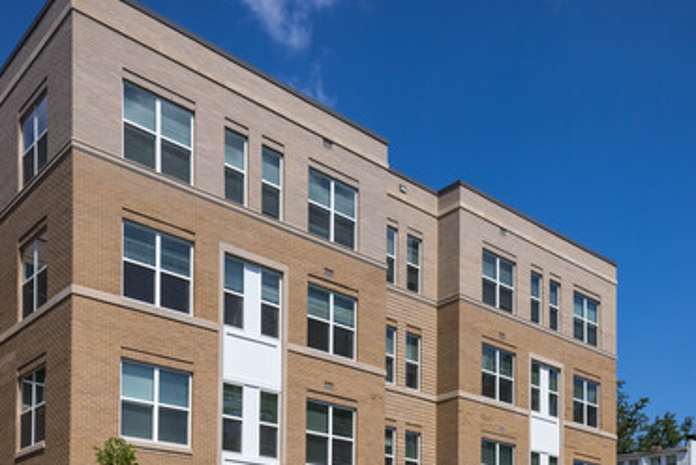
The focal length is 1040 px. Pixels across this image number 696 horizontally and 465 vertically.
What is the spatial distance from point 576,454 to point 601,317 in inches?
242

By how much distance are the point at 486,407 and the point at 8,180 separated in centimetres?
1740

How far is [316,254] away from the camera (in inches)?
1157

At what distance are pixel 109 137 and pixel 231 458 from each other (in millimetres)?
8369

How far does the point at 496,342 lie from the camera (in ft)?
120

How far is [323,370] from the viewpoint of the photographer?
28.8 metres

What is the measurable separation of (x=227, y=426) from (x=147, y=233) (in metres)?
5.22

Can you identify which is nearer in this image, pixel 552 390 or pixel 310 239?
pixel 310 239

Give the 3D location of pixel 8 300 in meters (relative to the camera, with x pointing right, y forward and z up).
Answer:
(-8.70, 26.64, -1.76)

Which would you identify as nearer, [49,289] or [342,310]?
[49,289]

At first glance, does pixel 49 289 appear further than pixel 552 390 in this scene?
No

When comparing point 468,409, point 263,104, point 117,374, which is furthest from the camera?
point 468,409

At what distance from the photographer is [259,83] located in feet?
95.1

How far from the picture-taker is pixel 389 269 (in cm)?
3457

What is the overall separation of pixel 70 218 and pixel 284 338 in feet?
22.8

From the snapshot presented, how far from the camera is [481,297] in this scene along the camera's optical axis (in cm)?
3617

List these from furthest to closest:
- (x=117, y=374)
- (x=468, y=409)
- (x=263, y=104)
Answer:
(x=468, y=409) → (x=263, y=104) → (x=117, y=374)

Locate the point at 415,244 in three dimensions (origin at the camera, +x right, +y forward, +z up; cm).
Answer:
(234, 3594, -43)

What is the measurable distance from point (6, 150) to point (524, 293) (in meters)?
19.3

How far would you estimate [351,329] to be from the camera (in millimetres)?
30293

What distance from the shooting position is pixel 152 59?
2599cm

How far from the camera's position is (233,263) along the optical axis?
2711 centimetres

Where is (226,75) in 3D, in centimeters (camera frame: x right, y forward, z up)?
(-325, 2802, 416)
